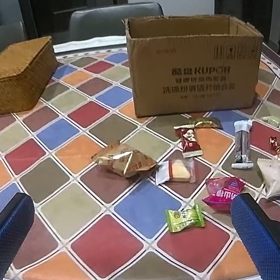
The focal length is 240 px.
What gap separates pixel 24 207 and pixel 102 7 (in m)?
0.91

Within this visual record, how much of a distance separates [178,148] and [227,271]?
204mm

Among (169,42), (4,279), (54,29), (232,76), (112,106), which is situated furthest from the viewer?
(54,29)

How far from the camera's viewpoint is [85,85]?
55.3cm

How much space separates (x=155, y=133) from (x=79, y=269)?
250 millimetres

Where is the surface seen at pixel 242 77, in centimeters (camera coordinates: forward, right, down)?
(38.4, 18.2, -10.8)

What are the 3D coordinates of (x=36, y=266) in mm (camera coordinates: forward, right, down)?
(242, -124, 155)

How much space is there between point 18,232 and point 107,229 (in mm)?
206

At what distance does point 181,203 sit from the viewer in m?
0.30

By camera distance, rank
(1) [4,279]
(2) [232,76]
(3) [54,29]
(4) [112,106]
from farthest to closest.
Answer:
(3) [54,29]
(4) [112,106]
(2) [232,76]
(1) [4,279]

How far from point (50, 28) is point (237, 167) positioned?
367.6cm

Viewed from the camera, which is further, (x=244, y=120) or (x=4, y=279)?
(x=244, y=120)

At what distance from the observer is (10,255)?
0.08 m

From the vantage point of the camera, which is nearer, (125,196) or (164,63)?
(125,196)

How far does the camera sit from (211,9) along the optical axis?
4.619 feet

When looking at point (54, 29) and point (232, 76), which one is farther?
point (54, 29)

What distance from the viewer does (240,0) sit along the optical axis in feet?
9.73

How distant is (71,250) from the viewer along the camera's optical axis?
0.855ft

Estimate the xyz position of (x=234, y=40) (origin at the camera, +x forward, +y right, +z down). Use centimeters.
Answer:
(33.7, 15.1, -15.7)

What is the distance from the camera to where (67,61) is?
0.69m

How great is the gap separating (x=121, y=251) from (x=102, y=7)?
0.85 m

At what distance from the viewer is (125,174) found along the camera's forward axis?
309 millimetres

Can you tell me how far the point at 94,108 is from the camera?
475 millimetres
